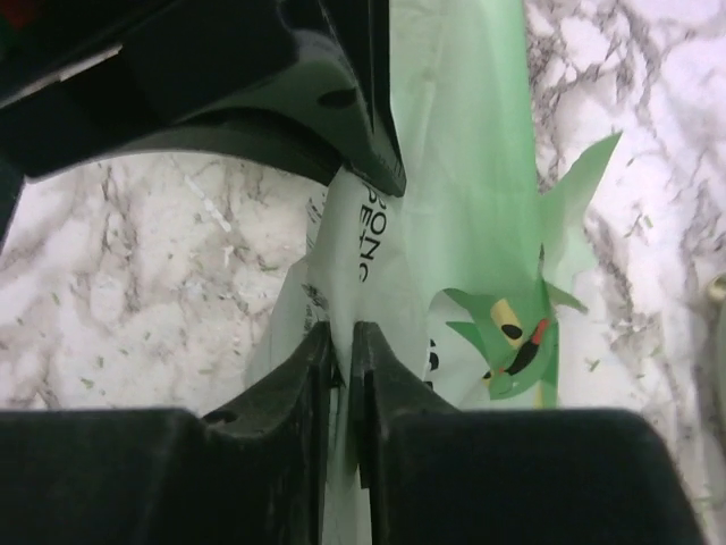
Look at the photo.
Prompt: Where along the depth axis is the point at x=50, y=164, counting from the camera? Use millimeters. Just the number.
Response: 67

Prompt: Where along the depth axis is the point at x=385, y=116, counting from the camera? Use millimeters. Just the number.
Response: 144

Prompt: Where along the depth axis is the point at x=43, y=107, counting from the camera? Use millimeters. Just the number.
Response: 61

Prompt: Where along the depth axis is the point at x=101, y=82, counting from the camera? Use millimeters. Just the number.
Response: 63

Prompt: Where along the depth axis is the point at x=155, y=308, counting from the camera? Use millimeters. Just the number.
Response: 323

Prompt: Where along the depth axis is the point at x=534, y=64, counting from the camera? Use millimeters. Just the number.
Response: 382

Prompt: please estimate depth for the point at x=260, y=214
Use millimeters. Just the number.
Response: 344

